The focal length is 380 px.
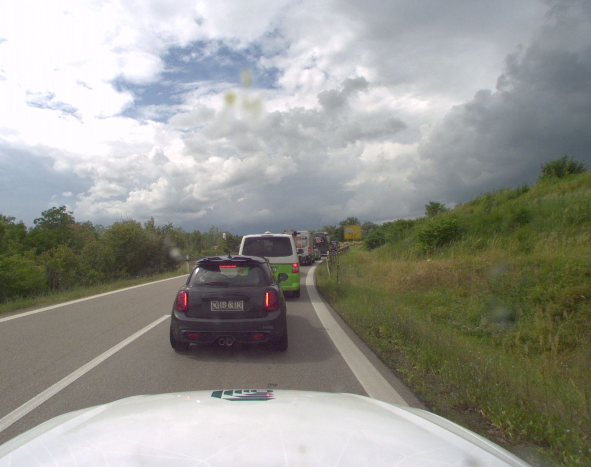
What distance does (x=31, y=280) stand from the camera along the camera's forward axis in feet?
51.6

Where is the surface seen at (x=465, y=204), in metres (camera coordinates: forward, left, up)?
(43.17, -17.24, 2.96)

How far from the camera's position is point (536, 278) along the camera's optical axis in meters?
9.39

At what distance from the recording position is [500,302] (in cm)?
872

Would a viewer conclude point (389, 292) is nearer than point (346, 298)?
No

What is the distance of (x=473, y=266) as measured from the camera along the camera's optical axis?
1227 centimetres

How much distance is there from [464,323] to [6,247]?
21.9 m

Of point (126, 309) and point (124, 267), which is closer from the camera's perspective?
point (126, 309)

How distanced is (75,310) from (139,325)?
2875 millimetres

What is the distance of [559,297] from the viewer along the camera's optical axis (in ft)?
27.3

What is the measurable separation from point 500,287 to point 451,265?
515 centimetres

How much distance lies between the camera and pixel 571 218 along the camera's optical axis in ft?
57.0

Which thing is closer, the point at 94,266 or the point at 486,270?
the point at 486,270

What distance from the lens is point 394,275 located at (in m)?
16.0

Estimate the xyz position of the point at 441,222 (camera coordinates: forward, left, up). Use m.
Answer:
(24.77, -8.55, 0.59)

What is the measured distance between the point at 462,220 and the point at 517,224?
14.3 ft

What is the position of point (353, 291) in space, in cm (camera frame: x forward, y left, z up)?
(1246, -170, -184)

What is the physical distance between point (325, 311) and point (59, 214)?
75.3 meters

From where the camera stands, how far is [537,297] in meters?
8.73

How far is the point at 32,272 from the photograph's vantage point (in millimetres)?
17272

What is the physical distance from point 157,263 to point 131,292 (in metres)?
17.5

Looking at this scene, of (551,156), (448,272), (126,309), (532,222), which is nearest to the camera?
(126,309)

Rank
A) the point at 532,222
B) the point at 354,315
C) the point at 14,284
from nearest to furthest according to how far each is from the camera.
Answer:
the point at 354,315 < the point at 14,284 < the point at 532,222
